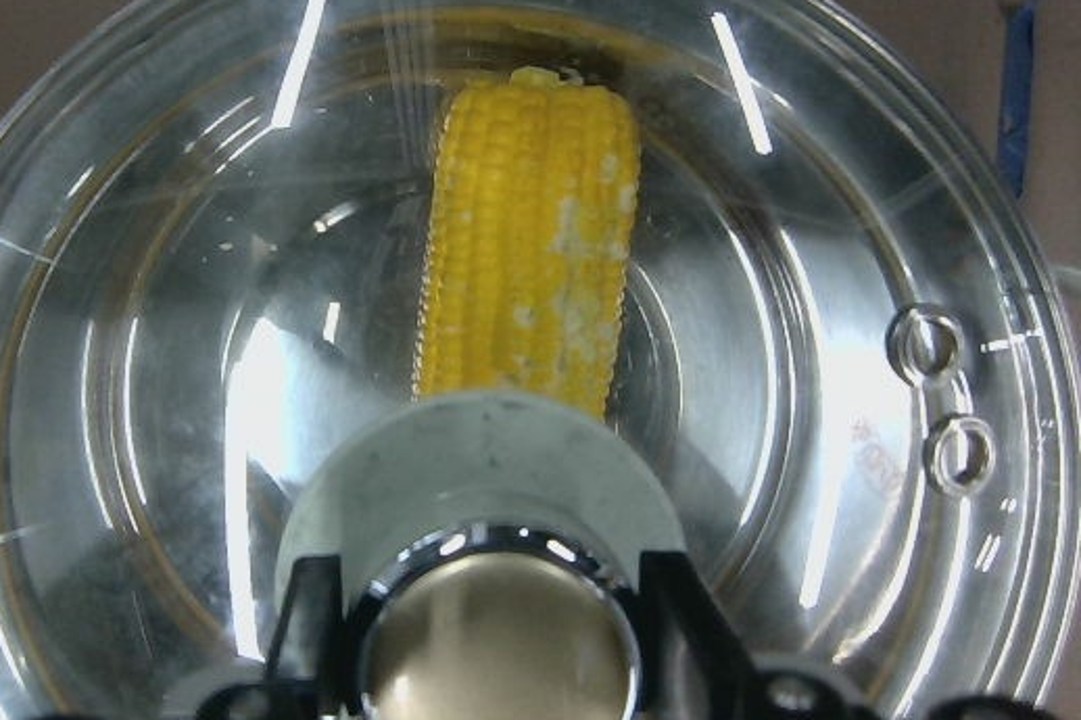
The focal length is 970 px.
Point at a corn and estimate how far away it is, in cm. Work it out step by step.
Position in the image: (535, 153)
Opposite edges: (429, 226), (626, 250)
Size in the image = √((626 - 429)² + (250 - 226)²) = 198 px
Real size ≈ 4.9 cm
Depth = focal length · real size / size in the image = 970 · 4.9 / 198 = 24.0 cm
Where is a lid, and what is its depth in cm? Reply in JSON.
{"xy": [159, 299], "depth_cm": 26.8}
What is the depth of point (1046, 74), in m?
0.318
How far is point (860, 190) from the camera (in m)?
0.202
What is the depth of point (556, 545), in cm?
13.9
